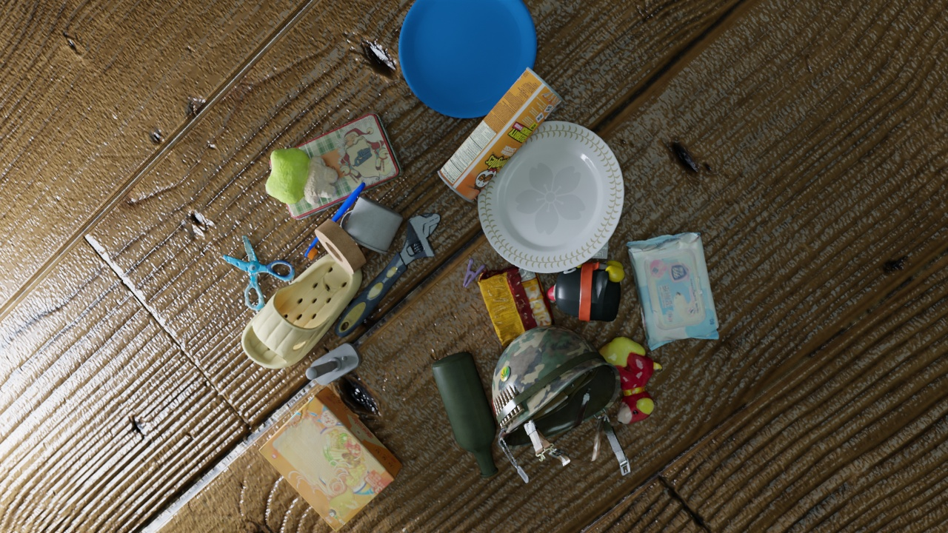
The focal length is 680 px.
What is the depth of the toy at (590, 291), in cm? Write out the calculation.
Edges: (546, 292), (620, 292)
Physical size ~ 11.7 cm
Size in the image = 620 - 546 = 74 px
Depth = focal length * physical size / size in the image = 680 * 11.7 / 74 = 107.5 cm
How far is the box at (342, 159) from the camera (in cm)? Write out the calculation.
Edges: (287, 204), (395, 154)
Physical size ~ 20.0 cm
Size in the image = sqrt((395 - 287)**2 + (204 - 154)**2) = 119 px
Depth = focal length * physical size / size in the image = 680 * 20.0 / 119 = 114.3 cm
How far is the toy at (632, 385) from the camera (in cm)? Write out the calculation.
Edges: (620, 337), (642, 420)
Physical size ~ 14.0 cm
Size in the image = sqrt((642 - 620)**2 + (420 - 337)**2) = 86 px
Depth = focal length * physical size / size in the image = 680 * 14.0 / 86 = 110.7 cm
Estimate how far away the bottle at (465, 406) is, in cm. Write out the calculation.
Edges: (448, 355), (490, 476)
Physical size ~ 21.4 cm
Size in the image = sqrt((490 - 448)**2 + (476 - 355)**2) = 128 px
Depth = focal length * physical size / size in the image = 680 * 21.4 / 128 = 113.7 cm
